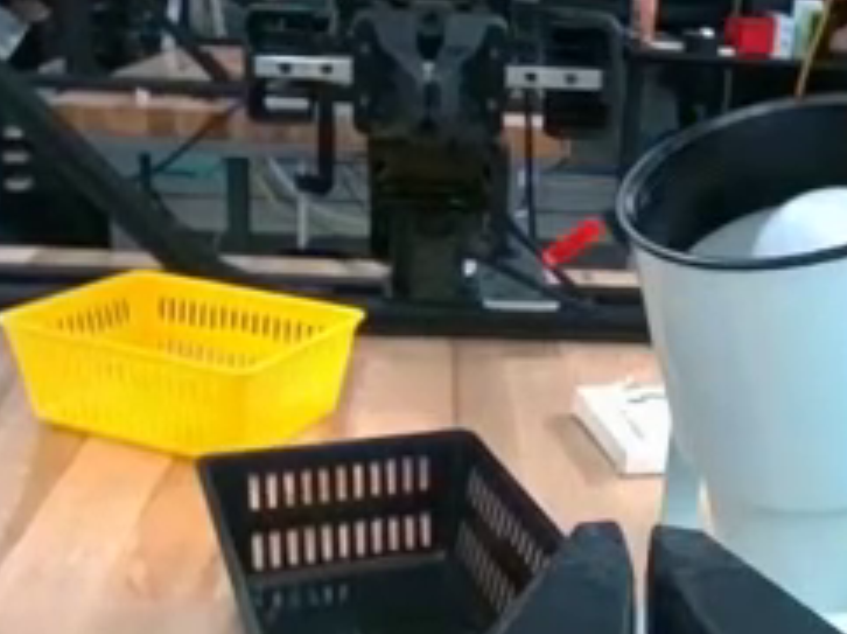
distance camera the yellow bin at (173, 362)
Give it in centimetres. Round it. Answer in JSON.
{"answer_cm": 53}
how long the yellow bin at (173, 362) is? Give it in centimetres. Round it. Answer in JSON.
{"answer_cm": 16}
